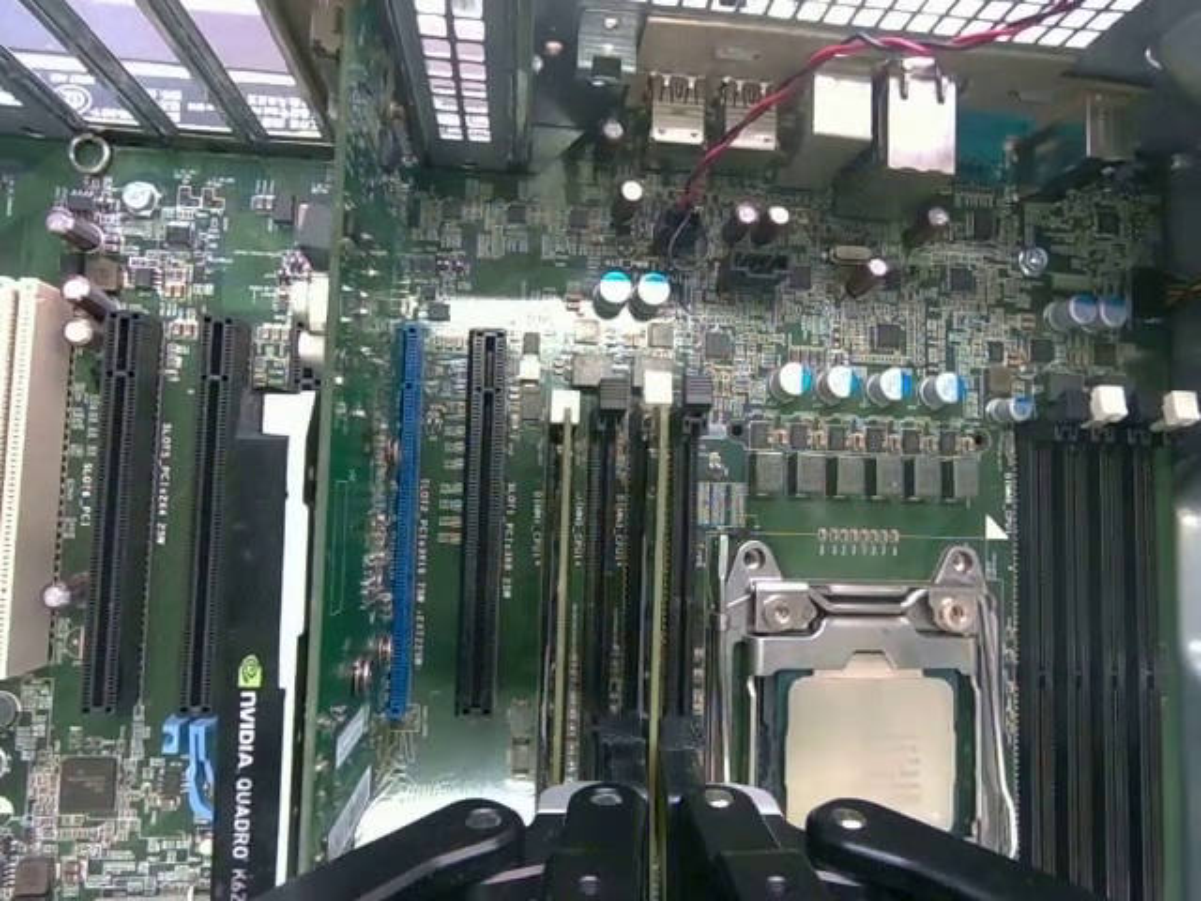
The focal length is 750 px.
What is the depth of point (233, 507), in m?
0.109
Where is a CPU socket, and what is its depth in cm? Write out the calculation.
Pixel: (866, 704)
Edges: (710, 691), (1000, 700)
Size in the image = √((1000 - 710)² + (700 - 691)²) = 290 px
Physical size ≈ 7.5 cm
Distance from the camera = focal length × physical size / size in the image = 750 × 7.5 / 290 = 19.4 cm
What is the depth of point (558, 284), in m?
0.186
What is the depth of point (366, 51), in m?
0.121
